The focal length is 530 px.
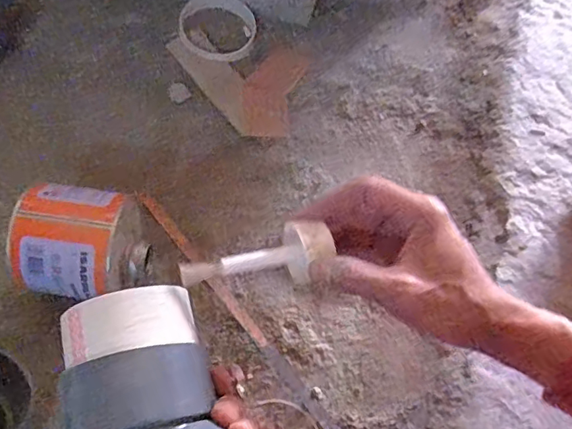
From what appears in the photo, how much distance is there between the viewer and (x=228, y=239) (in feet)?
1.77

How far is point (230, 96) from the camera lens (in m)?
0.61

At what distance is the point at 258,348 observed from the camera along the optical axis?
50.4 centimetres

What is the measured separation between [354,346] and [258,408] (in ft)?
0.37

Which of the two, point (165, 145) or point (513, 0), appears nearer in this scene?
point (165, 145)

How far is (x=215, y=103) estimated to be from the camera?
60.1cm

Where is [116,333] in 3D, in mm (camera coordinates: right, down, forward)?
(-104, 73, 312)

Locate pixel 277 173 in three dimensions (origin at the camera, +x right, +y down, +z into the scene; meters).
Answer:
(-0.011, -0.044, 0.578)

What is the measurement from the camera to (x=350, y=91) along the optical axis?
0.64m

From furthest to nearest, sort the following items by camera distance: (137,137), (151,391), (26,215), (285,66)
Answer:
1. (285,66)
2. (137,137)
3. (26,215)
4. (151,391)

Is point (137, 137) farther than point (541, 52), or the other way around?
point (541, 52)

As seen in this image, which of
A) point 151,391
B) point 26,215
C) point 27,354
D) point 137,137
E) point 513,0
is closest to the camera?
point 151,391

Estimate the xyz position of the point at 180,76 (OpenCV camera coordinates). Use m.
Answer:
(-0.123, -0.160, 0.605)

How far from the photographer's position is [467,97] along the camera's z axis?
65.1 centimetres

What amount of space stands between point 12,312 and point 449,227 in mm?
403

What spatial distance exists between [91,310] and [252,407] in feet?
0.76

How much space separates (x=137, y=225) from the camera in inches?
19.34

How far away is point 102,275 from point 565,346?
1.061 ft

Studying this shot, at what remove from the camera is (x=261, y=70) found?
24.71 inches

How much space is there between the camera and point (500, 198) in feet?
1.89

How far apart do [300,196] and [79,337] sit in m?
0.31

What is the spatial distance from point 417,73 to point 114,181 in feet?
1.26

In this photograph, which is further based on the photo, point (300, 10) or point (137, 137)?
point (300, 10)
